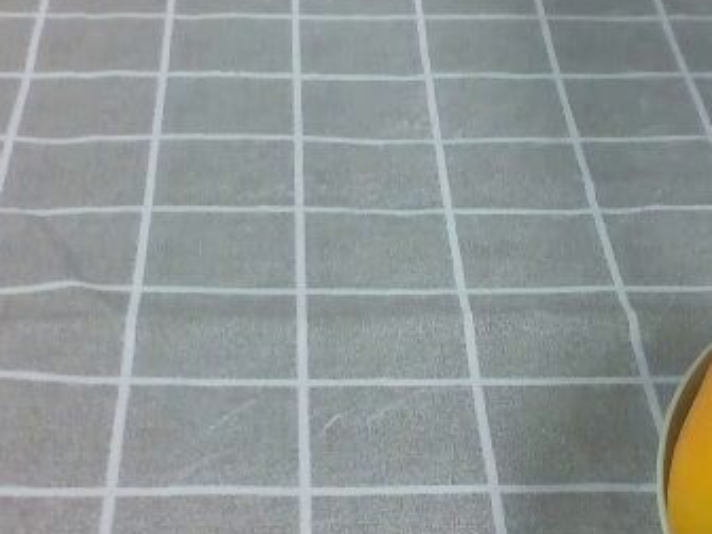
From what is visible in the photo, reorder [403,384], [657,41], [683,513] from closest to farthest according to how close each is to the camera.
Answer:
[683,513] < [403,384] < [657,41]

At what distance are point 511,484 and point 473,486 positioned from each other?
0.034ft

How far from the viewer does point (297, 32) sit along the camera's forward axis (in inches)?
20.69

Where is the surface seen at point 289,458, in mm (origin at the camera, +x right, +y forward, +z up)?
(-18, 353, -53)

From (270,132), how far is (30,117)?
8.9 cm

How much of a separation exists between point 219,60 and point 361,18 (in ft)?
0.215

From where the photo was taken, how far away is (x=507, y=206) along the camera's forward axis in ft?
1.440

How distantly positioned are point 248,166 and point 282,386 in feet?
0.360

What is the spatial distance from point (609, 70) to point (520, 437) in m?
0.200

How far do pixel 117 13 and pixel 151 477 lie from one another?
251 millimetres

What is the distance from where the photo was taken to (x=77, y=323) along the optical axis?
0.394m

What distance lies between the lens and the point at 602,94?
49.3cm

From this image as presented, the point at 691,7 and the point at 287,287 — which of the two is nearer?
the point at 287,287

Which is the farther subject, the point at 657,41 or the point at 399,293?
the point at 657,41

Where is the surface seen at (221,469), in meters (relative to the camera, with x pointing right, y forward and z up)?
(-0.037, 0.350, -0.056)

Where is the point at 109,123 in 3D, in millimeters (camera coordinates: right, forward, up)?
(-91, 475, 53)

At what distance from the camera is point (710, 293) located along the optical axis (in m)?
0.406

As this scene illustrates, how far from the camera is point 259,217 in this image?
1.425 feet

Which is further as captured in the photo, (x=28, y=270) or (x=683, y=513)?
(x=28, y=270)

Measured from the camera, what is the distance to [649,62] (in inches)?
20.07

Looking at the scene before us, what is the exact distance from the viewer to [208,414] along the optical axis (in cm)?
36.5

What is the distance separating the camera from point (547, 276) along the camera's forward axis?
41.1cm

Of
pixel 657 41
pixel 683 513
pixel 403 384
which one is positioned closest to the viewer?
pixel 683 513
